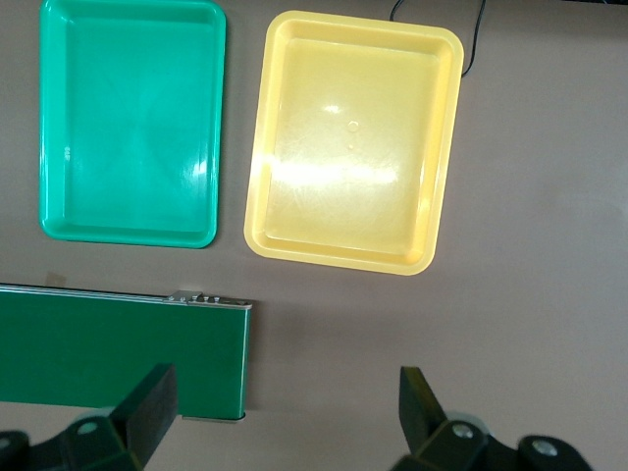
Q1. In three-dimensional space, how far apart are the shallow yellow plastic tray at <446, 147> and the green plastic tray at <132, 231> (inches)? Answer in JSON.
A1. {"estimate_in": 18.0}

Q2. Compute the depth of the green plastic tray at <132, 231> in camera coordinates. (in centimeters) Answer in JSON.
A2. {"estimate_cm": 54.7}

